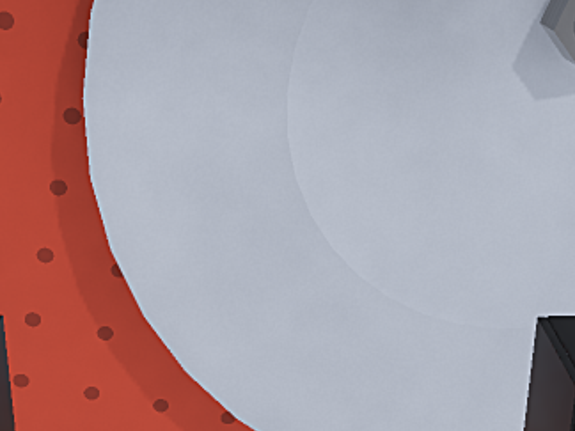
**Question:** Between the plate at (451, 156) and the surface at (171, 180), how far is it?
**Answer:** 2.8 in.

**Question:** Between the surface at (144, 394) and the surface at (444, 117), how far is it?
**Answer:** 4.4 in.

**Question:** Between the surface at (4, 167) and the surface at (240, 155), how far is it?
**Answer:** 2.3 in.

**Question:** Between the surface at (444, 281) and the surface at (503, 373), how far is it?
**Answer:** 1.3 in.

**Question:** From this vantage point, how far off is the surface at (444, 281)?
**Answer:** 9.7 in.

